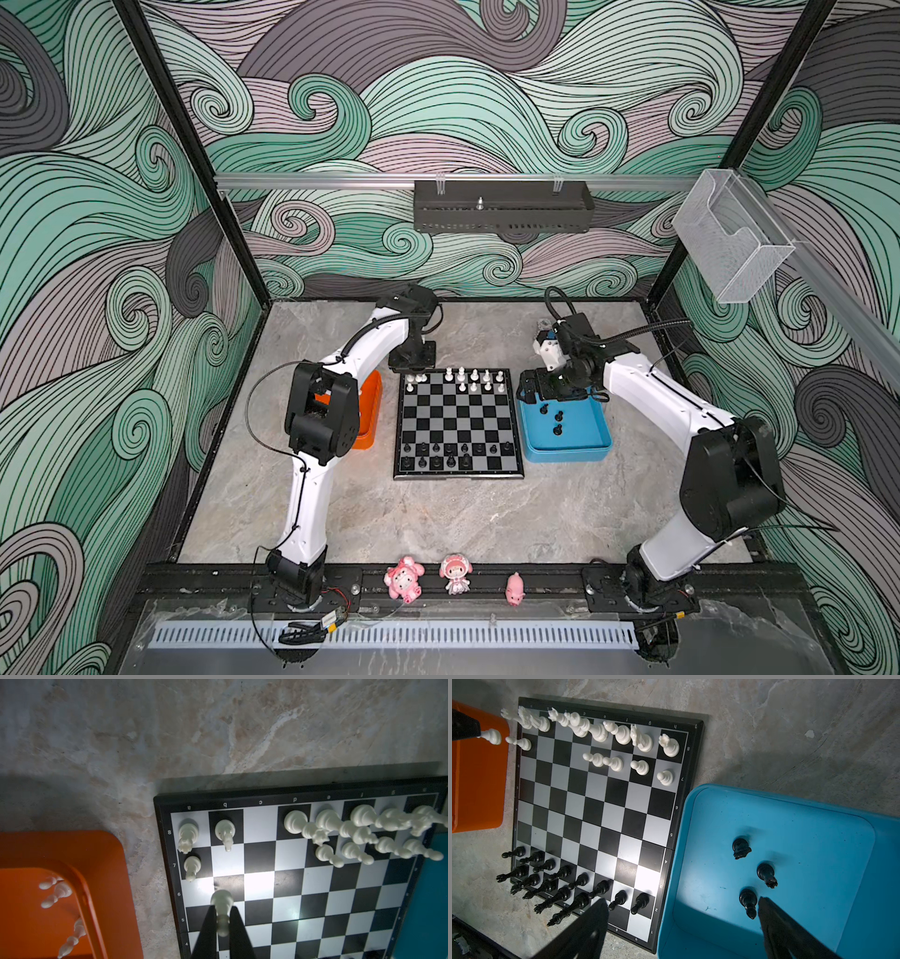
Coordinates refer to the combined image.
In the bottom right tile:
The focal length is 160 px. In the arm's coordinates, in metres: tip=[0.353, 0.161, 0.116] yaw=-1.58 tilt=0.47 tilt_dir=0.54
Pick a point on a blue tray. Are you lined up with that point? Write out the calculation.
Blue tray: pixel (815, 837)
Where the gripper would land: (702, 854)
Gap right in the picture ≈ 0.119 m
Gap up in the picture ≈ 0.026 m
Picture right, in the arm's axes = (cos(yaw), sin(yaw)) = (cos(-1.58), sin(-1.58)) = (-0.009, -1.000)
Picture up, in the arm's axes = (-sin(yaw), cos(yaw)) = (1.000, -0.009)
Move = gap right × picture right + gap up × picture up = 0.119 × (-0.009, -1.000) + 0.026 × (1.000, -0.009) = (0.025, -0.119) m
Goal = tip + move = (0.353, 0.161) + (0.025, -0.119) = (0.378, 0.042) m
Distance to move = √(0.025² + (-0.119)²) = 0.122 m
Lined up (within 0.02 m)? 0.122 ≥ 0.02, so no
